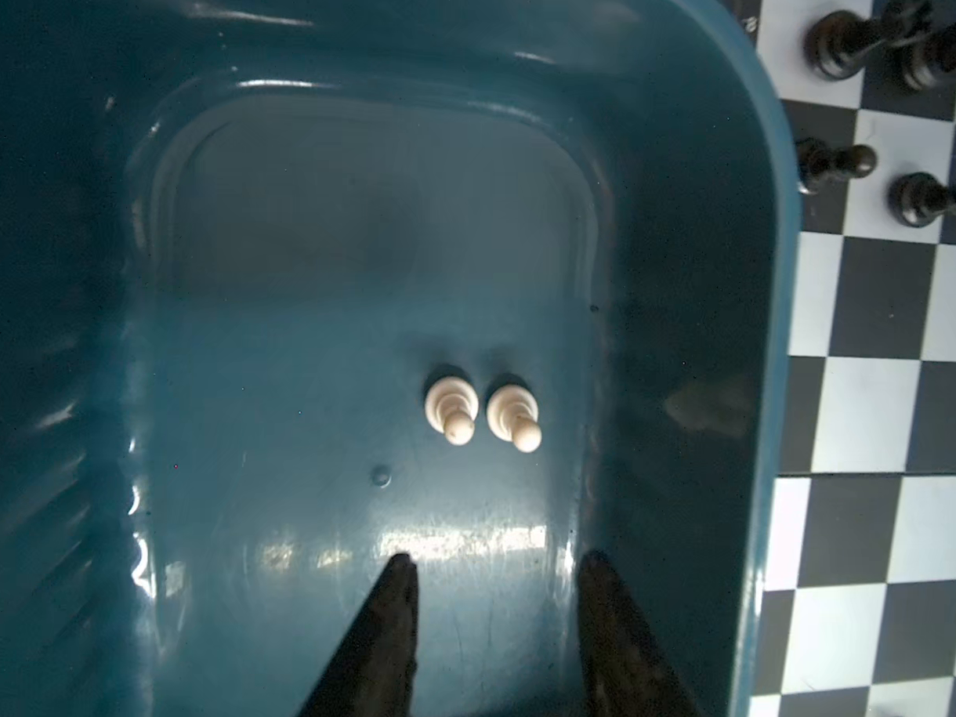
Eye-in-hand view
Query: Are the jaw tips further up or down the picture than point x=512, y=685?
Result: up
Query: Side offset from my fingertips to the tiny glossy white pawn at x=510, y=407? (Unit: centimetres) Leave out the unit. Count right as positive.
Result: +0.5
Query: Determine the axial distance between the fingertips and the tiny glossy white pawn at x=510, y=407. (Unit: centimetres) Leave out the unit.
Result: 6.4
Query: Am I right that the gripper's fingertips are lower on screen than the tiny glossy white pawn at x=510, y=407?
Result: yes
